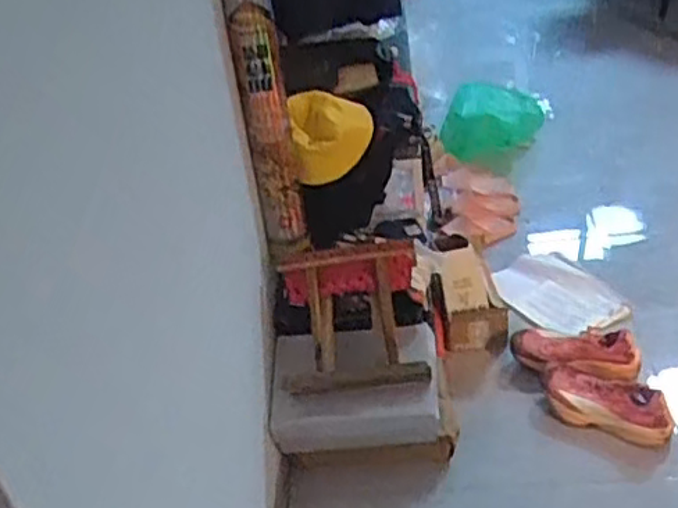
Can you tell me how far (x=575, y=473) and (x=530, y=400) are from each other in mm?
176

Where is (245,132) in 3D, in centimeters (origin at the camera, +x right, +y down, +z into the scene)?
(-17.2, -22.3, 144.6)

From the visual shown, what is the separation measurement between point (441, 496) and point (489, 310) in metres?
0.433

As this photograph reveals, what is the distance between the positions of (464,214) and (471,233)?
5.5cm

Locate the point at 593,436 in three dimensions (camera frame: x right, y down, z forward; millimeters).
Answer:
(501, 359, 1557)

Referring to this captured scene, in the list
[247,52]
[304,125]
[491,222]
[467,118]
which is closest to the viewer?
[247,52]

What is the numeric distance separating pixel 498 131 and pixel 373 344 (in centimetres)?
114.2

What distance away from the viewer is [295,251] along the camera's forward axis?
4.916 ft

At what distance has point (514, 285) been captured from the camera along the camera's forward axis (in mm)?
1865

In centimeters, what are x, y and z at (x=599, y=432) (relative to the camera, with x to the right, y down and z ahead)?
(51.2, 35.1, 156.0)

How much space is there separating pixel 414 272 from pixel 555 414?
40.6 centimetres

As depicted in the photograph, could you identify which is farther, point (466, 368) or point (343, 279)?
point (466, 368)

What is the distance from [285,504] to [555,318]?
29.38 inches

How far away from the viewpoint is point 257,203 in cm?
151.5

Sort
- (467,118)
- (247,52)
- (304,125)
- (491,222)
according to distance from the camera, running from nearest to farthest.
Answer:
(247,52) → (304,125) → (491,222) → (467,118)

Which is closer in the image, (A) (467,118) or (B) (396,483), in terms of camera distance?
(B) (396,483)

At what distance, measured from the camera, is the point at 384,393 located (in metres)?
1.413

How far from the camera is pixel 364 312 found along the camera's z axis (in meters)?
1.524

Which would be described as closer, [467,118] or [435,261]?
[435,261]

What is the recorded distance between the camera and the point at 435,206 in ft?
5.740

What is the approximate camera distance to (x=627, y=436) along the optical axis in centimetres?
154.3

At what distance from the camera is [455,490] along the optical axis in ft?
4.938

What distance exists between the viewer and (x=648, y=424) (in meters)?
1.524
